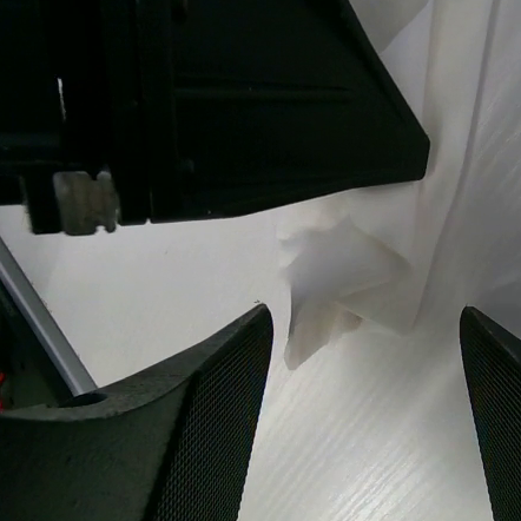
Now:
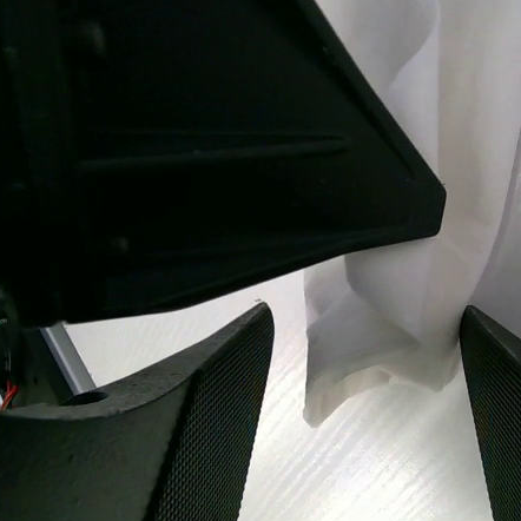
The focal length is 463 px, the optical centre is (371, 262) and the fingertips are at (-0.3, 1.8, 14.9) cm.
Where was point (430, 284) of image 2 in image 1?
[415, 226]
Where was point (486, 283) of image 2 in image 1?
[449, 230]
